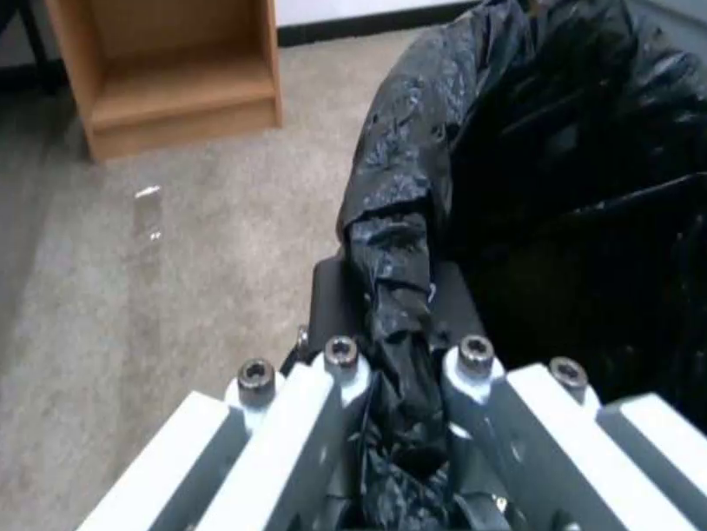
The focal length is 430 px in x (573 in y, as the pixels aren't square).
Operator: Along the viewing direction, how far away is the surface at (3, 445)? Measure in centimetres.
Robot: 47.6 centimetres.
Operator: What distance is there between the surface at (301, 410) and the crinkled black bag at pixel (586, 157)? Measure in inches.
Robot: 6.5 inches.
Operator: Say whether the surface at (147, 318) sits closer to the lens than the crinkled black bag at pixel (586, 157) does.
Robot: No.
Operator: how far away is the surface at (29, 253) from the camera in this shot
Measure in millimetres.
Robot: 671 millimetres.
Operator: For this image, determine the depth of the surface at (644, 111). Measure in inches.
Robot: 6.9 inches.
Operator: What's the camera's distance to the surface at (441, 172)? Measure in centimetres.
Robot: 11.3 centimetres.
